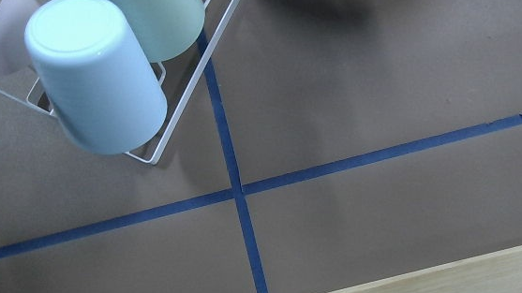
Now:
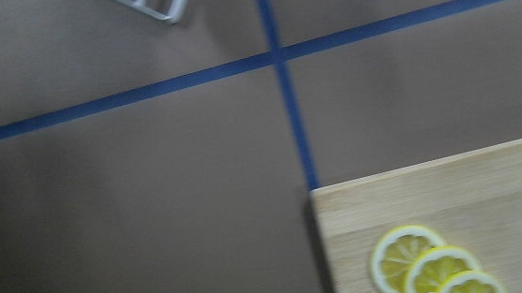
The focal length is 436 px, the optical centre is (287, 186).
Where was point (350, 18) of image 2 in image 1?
[298, 163]
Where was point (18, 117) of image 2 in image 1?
[15, 239]
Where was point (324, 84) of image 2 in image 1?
[276, 216]
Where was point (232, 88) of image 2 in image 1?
[199, 218]
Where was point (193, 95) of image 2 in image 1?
[166, 223]
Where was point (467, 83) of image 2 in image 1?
[395, 217]
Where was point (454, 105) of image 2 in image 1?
[386, 235]
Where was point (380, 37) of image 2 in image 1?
[322, 179]
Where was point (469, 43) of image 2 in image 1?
[395, 184]
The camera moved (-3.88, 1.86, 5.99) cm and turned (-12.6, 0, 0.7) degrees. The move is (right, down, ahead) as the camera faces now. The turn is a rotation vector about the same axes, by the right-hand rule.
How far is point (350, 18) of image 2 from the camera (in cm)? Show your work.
In image 1: (298, 163)
Lens distortion: small
Corrected for the turn = (298, 163) rotated by (12.6, 0, -0.7) degrees = (298, 64)
Parallax in x = 298 - 350 = -52 px
Pixels from centre = 298 - 287 = 11 px
Depth = (focal length · move right - pixels from centre · move ahead) / parallax = (436 · (-3.88) - 11 · 5.99) / (-52) = (-1691.68 - 65.89) / (-52) = -1757.57 / (-52) = 33.8 cm
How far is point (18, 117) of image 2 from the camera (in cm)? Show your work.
In image 1: (15, 239)
Lens distortion: small
Corrected for the turn = (15, 239) rotated by (12.6, 0, -0.7) degrees = (16, 146)
Parallax in y = 146 - 117 = 29 px
Pixels from centre = 146 - 186 = -40 px
Depth = (focal length · move down - pixels from centre · move ahead) / parallax = (436 · 1.86 - (-40) · 5.99) / 29 = (810.96 - (-239.6)) / 29 = 1050.56 / 29 = 36.2 cm
